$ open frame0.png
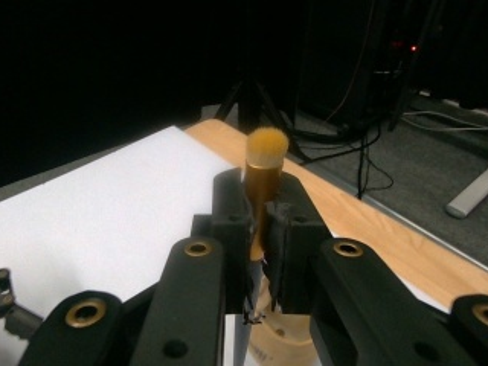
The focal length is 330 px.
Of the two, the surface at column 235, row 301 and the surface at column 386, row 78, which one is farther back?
the surface at column 386, row 78
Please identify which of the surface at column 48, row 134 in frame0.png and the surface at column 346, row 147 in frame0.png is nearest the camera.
the surface at column 48, row 134 in frame0.png
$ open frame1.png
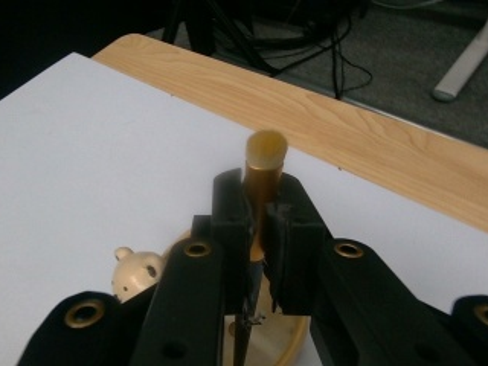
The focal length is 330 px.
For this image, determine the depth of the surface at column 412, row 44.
1.39m
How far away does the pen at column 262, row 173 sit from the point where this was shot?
0.09m
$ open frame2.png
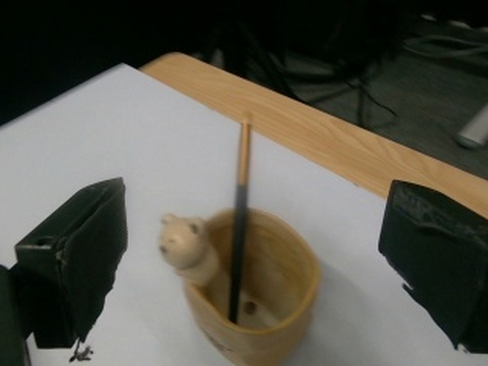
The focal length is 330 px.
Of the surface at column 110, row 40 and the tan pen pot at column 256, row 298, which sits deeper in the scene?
the surface at column 110, row 40
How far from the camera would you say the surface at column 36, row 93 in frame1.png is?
0.40m
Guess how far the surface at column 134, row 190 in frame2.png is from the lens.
0.33m
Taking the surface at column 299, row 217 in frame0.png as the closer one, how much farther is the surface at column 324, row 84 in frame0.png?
1.58m
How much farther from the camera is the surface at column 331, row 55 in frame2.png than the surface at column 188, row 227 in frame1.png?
1.29m
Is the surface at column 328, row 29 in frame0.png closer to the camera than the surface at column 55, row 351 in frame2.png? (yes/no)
no
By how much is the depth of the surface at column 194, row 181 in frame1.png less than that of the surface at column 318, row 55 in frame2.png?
1.31m
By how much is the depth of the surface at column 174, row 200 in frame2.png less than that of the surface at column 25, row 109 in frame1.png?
0.07m
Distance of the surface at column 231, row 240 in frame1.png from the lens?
0.08m
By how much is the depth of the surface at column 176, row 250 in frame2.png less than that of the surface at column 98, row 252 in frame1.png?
0.09m
